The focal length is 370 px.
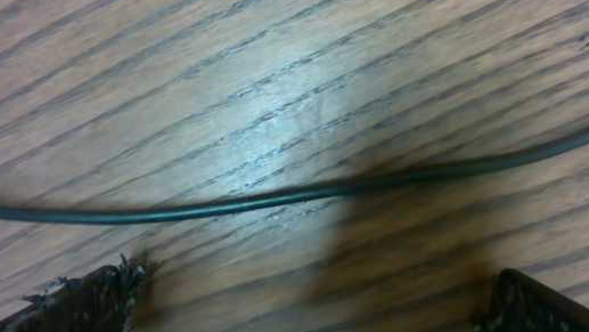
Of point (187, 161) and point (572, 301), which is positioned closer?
point (572, 301)

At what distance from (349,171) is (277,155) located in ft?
0.064

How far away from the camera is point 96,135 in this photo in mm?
106

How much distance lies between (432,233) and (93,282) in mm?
80

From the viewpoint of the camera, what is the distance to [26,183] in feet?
0.358

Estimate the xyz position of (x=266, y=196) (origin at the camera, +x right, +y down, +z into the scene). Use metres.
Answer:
(-0.007, 0.008, 0.100)

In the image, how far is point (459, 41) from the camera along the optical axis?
0.302ft

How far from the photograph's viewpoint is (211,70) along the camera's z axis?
0.332 ft

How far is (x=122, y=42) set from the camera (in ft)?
0.342

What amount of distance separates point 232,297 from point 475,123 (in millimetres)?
79

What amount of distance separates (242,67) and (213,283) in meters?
0.059

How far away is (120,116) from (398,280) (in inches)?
3.45

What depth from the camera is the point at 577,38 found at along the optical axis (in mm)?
88

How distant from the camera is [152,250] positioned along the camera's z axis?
0.344 ft

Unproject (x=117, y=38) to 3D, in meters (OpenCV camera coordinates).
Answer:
(-0.049, -0.036, 0.104)

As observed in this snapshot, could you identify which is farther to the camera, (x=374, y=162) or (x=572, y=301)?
(x=374, y=162)

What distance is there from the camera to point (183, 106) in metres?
0.102

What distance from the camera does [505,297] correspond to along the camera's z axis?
0.089 metres

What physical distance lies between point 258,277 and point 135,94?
2.39 inches

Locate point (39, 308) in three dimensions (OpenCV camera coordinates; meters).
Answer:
(-0.047, 0.026, 0.071)
